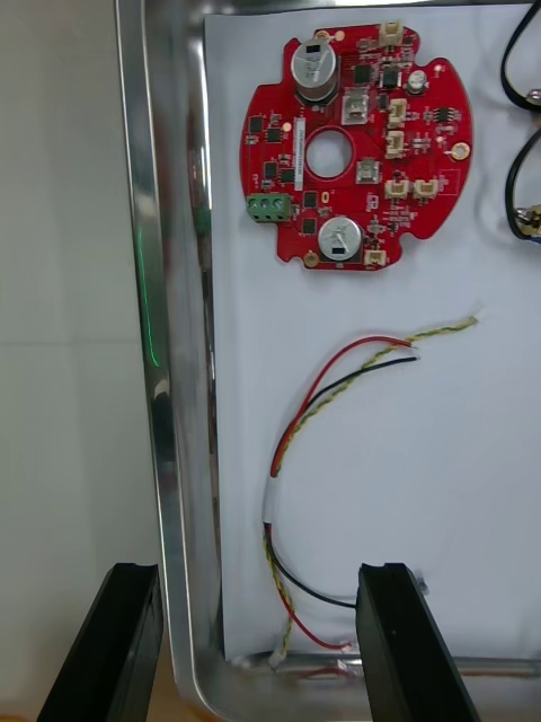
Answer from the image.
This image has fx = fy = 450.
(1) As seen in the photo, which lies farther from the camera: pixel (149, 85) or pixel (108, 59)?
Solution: pixel (108, 59)
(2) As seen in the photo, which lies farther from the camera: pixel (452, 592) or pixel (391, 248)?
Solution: pixel (452, 592)
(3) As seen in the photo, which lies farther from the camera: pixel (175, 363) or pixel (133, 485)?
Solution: pixel (133, 485)
